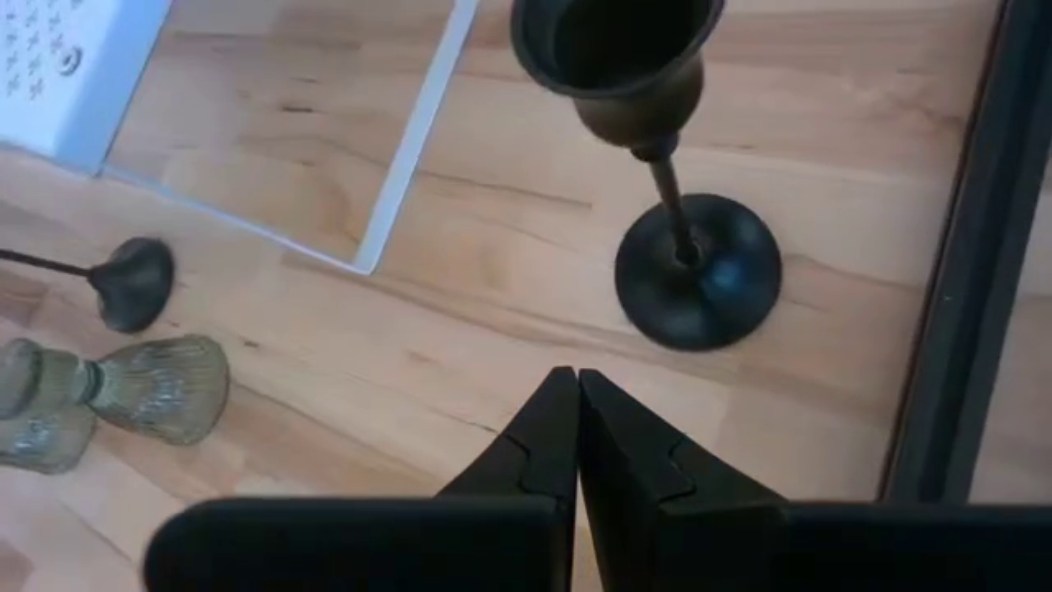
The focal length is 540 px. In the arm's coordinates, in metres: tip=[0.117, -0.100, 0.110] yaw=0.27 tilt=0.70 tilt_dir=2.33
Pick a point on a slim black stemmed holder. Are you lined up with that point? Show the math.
Slim black stemmed holder: at (609, 51)
Where the gripper would land if lowered straight down: (665, 413)
Offset right in the picture: about 0.016 m, ignoring height (the point only appears left of the landing spot because of the viewpoint)
Offset up in the picture: about 0.053 m
Picture right, in the arm's axes = (cos(yaw), sin(yaw)) = (cos(0.27), sin(0.27)) = (0.964, 0.267)
Picture up, in the arm's axes = (-sin(yaw), cos(yaw)) = (-0.267, 0.964)
Move = offset right * picture right + offset up * picture up = 0.016 * (0.964, 0.267) + 0.053 * (-0.267, 0.964) = (0.001, 0.055) m
New position = tip + move = (0.117, -0.100) + (0.001, 0.055) = (0.118, -0.045) m
Distance to move = sqrt(0.001^2 + 0.055^2) = 0.055 m
Lined up (within 0.02 m)? 0.055 >= 0.02, so no
